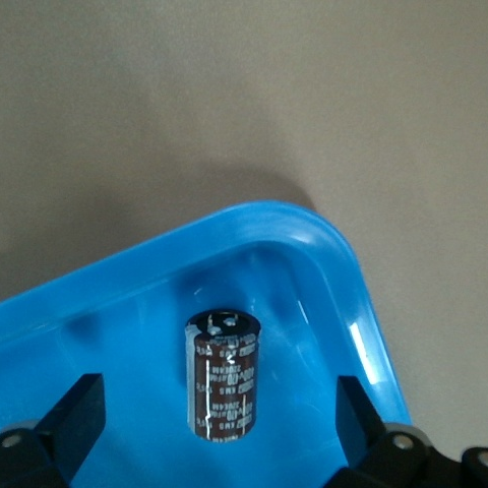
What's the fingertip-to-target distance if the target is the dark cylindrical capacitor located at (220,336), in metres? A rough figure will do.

0.03 metres

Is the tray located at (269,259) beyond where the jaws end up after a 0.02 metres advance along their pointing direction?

No

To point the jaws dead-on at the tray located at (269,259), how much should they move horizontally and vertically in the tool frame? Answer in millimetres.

Right 21 millimetres; up 57 millimetres

